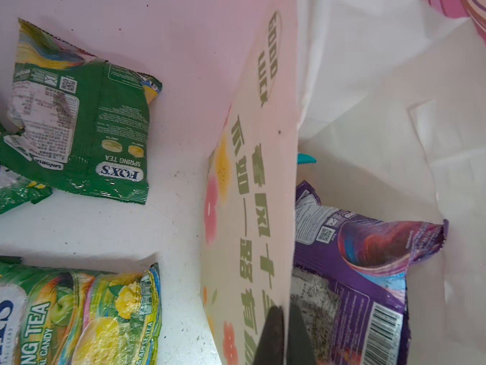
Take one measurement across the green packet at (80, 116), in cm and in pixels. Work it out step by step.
Physical span ≈ 13.4 cm
Edges: (62, 189), (96, 57)
Apparent span = √((96 − 62)² + (189 − 57)²) = 136 px
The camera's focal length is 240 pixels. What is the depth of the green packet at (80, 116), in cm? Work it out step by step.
Depth = focal length × physical span ÷ apparent span = 240 × 13.4 ÷ 136 = 23.6 cm
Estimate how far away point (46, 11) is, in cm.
28.1
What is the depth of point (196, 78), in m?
0.347
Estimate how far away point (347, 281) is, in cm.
16.0
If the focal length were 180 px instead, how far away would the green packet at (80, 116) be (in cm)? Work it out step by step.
Depth = focal length × physical span ÷ apparent span = 180 × 13.4 ÷ 136 = 17.7 cm
